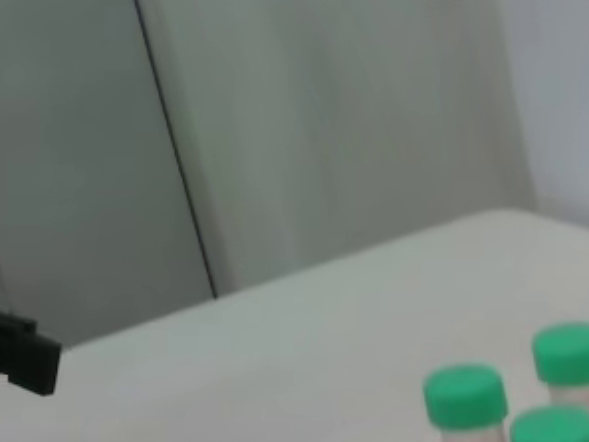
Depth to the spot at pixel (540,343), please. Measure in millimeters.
about 355 mm
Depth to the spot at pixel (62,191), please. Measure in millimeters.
about 2099 mm
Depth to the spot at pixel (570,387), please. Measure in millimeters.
about 349 mm
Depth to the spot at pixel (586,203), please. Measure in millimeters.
about 835 mm
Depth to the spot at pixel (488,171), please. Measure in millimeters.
about 1009 mm
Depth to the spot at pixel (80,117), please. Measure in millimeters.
about 2042 mm
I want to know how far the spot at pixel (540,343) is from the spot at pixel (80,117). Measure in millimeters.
about 1756 mm
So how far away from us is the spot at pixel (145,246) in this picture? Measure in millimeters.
about 2146 mm
